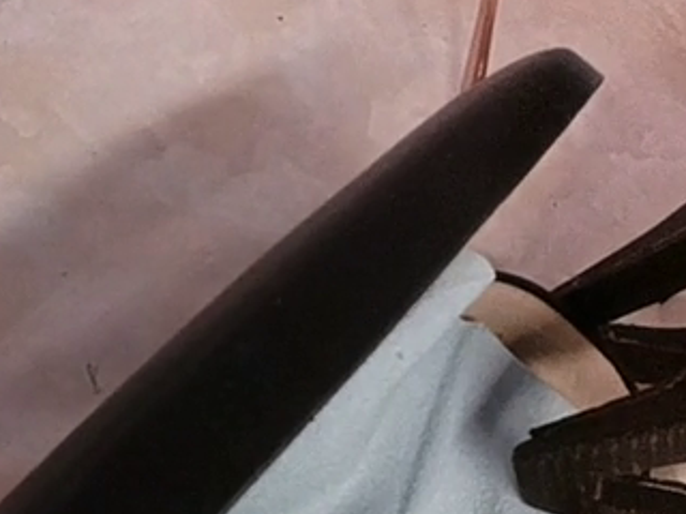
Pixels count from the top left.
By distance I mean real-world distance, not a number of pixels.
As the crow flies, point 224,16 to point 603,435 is 0.131 m.
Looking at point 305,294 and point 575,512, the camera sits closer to point 305,294.
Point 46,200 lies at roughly 0.146 m from the camera.
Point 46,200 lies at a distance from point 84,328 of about 0.029 m.
